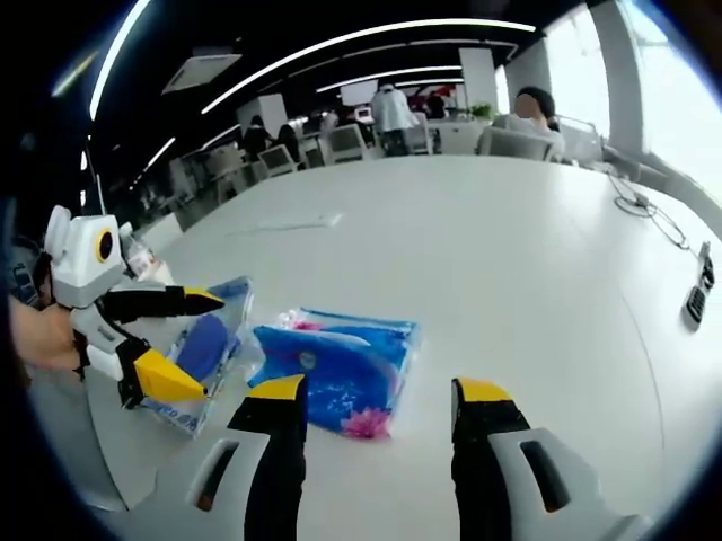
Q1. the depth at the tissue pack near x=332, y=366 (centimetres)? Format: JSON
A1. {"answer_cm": 17.7}

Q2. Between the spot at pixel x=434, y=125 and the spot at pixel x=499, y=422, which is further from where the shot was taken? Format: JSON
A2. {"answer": "spot at pixel x=434, y=125"}

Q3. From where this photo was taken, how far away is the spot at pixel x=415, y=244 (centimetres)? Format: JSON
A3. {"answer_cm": 33.1}

